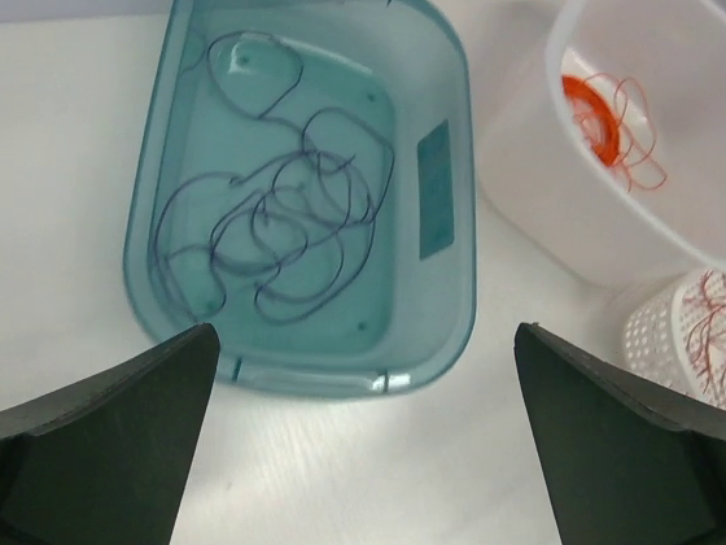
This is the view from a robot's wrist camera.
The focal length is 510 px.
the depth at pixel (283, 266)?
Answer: approx. 42.9 cm
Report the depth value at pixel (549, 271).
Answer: approx. 54.0 cm
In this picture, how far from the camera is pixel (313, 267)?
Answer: approx. 43.9 cm
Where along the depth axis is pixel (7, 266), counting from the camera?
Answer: approx. 35.4 cm
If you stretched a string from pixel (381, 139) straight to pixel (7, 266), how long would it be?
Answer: approx. 33.2 cm
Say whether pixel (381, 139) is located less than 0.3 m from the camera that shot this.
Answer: nope
